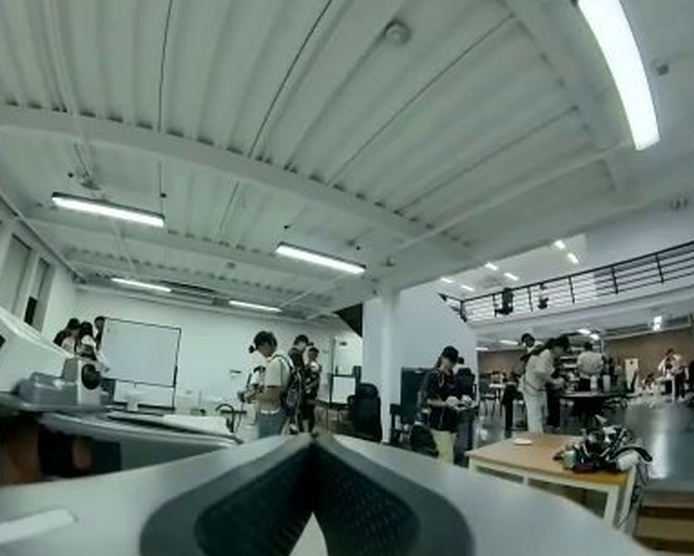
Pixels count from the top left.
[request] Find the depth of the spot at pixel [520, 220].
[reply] 288.2 cm
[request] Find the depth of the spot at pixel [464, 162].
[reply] 216.2 cm
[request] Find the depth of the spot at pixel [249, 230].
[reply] 339.6 cm
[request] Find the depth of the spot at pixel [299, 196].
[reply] 234.4 cm
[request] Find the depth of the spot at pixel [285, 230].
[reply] 341.3 cm
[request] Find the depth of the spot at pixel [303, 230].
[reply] 340.6 cm
